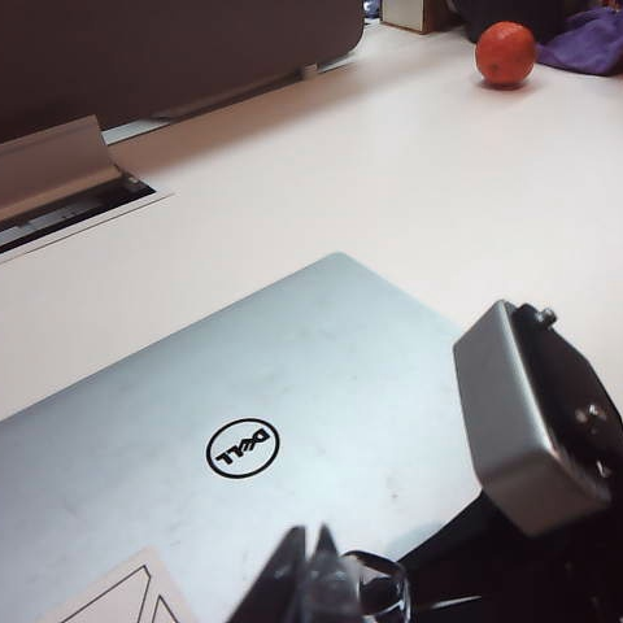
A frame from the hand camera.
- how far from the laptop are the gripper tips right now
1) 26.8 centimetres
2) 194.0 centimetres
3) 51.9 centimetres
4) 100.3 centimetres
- 1) 26.8 centimetres
